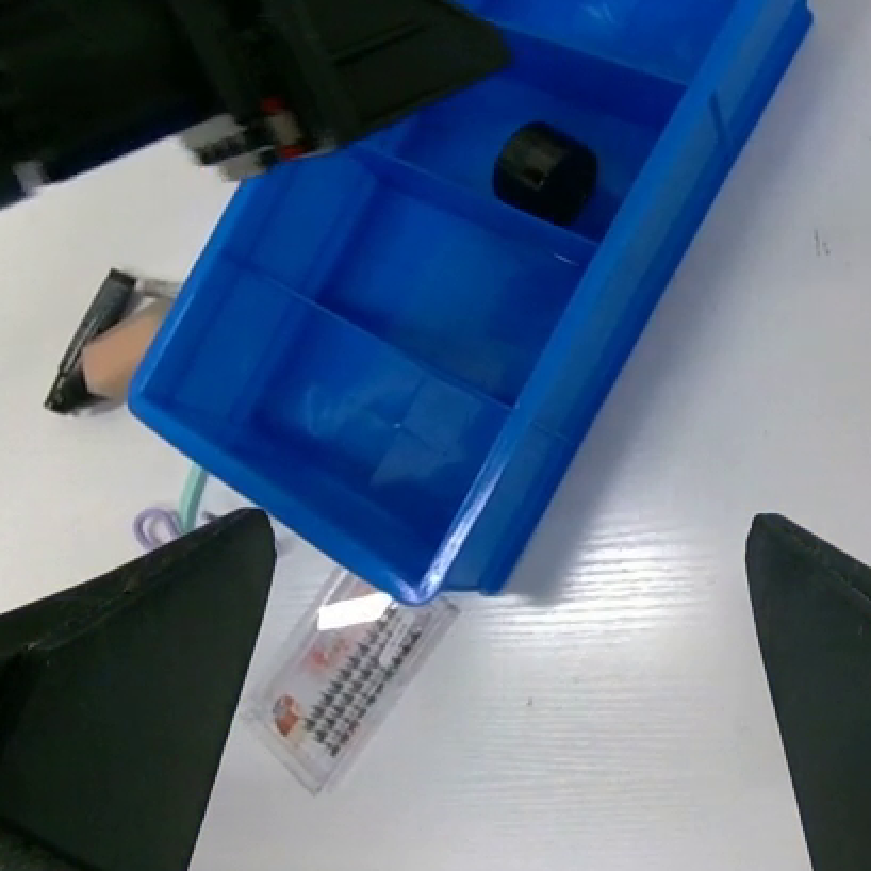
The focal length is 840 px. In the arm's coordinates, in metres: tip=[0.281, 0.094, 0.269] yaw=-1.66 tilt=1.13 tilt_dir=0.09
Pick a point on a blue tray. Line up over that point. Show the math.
Blue tray: pixel (388, 354)
Going straight down, the gripper lands at: (726, 586)
Offset right in the image ≈ -0.174 m
Offset up in the image ≈ 0.126 m
Image right, in the arm's axes = (cos(yaw), sin(yaw)) = (cos(-1.66), sin(-1.66)) = (-0.089, -0.996)
Image up, in the arm's axes = (-sin(yaw), cos(yaw)) = (0.996, -0.089)
Move = offset right · image right + offset up · image up = -0.174 · (-0.089, -0.996) + 0.126 · (0.996, -0.089) = (0.141, 0.162) m
Goal = tip + move = (0.281, 0.094) + (0.141, 0.162) = (0.422, 0.256) m
Distance to move = √(0.141² + 0.162²) = 0.215 m
Already lined up (within 0.02 m)? 0.215 ≥ 0.02, so no
